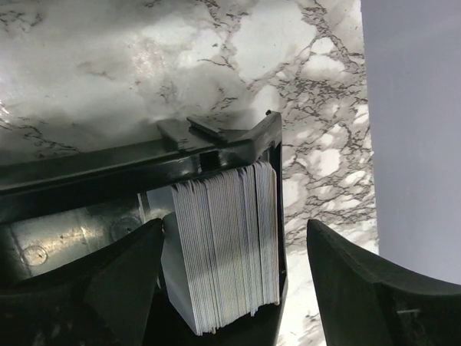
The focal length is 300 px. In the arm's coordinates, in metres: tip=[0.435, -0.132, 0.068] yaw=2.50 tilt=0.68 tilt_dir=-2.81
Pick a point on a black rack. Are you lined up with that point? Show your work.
Black rack: pixel (231, 141)
Where the gripper would land if it went straight down: (236, 225)
Offset right in the picture ≈ -0.007 m
Offset up in the picture ≈ 0.045 m
Picture right, in the arm's axes = (cos(yaw), sin(yaw)) = (cos(2.50), sin(2.50)) = (-0.801, 0.598)
Picture up, in the arm's axes = (-sin(yaw), cos(yaw)) = (-0.598, -0.801)
Move = offset right · picture right + offset up · picture up = -0.007 · (-0.801, 0.598) + 0.045 · (-0.598, -0.801) = (-0.021, -0.040) m
Target = tip + move = (0.435, -0.132) + (-0.021, -0.040) = (0.414, -0.172) m
Length of the move = √((-0.021)² + (-0.040)²) = 0.045 m
Lined up (within 0.02 m)? 0.045 ≥ 0.02, so no
